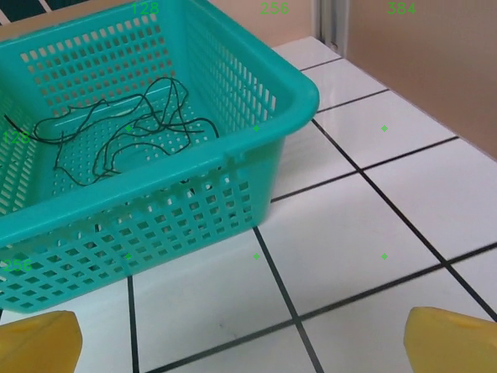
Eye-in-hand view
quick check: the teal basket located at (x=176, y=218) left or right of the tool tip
Left
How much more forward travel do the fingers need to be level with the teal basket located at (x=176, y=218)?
About 108 millimetres
